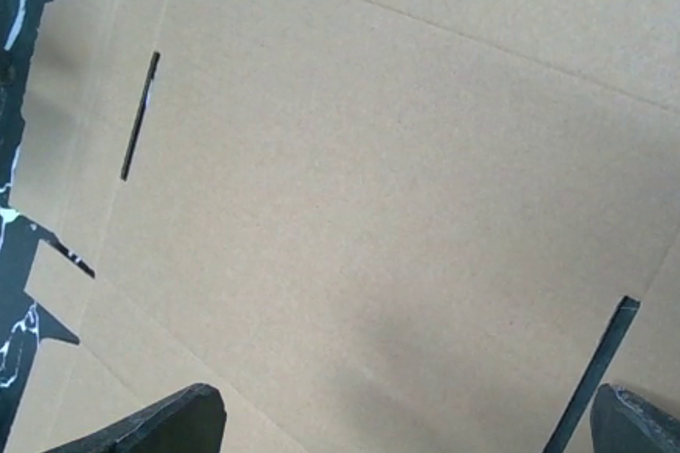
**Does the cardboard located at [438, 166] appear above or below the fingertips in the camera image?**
above

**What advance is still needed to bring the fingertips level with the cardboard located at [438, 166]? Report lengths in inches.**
2.6

